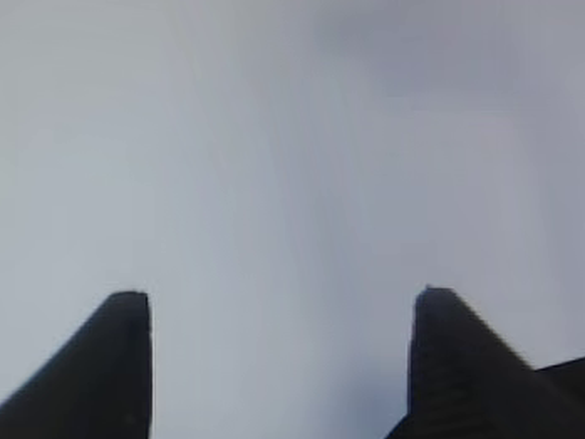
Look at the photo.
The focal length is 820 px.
The real-world distance between pixel <404, 382> and pixel <284, 262> is approximately 7.7cm.
The z-distance from the camera to pixel <123, 165> is 37.9cm.
From the camera's viewpoint, the closer of pixel <237, 339> and pixel <106, 369> is pixel <106, 369>.
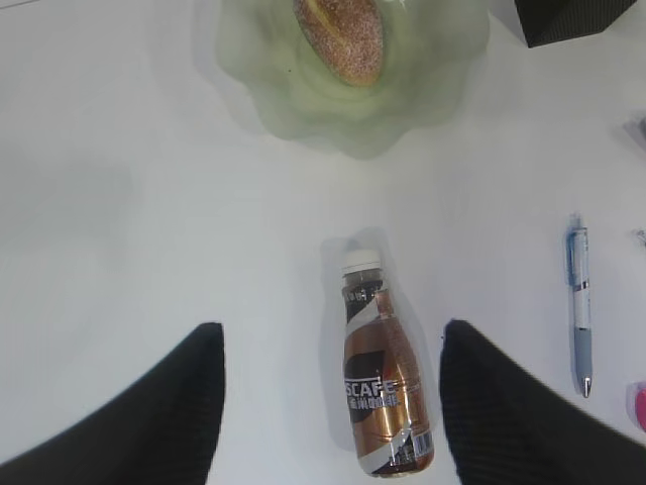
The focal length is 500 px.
The real-world distance between pixel <115, 290> and pixel <104, 94> is approximately 17.5cm.
The z-distance from the camera to pixel <197, 165> is 43.8cm.
